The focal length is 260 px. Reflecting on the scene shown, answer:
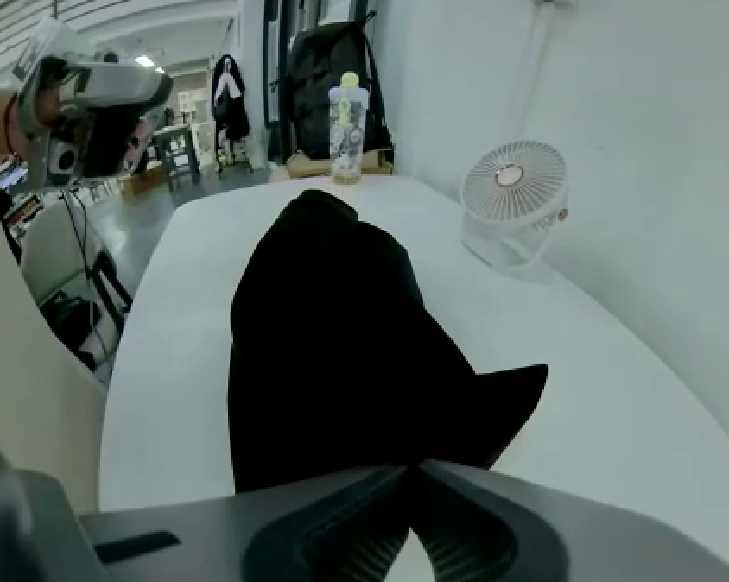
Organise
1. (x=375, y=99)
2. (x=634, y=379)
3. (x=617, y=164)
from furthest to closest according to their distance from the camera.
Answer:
(x=375, y=99), (x=617, y=164), (x=634, y=379)

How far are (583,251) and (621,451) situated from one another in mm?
360

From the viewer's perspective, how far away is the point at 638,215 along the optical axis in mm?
270

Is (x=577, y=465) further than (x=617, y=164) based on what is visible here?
No

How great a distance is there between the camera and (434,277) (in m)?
0.327

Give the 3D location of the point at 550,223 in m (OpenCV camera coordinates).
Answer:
(0.220, -0.091, 0.268)

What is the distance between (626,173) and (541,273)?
0.221 m

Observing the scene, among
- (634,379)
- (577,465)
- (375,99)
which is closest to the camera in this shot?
(577,465)

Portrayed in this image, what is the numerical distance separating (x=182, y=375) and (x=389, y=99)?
34.09 inches

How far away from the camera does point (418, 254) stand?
370 mm

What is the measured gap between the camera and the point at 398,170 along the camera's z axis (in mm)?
782

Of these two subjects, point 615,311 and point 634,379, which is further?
point 615,311

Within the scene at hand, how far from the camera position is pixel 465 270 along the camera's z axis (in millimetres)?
343

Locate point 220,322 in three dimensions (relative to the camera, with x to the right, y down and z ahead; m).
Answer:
(-0.149, 0.028, 0.259)

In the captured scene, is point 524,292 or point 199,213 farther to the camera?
point 199,213

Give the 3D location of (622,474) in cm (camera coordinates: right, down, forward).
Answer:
(20.5, 14.4, 11.3)

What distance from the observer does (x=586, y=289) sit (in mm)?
367

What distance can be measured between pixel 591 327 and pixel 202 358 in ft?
1.446

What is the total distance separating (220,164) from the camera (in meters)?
3.700

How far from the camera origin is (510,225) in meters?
0.289

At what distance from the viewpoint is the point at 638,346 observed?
0.225m

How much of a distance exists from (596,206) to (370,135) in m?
0.655

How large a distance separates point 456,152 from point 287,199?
0.403 meters
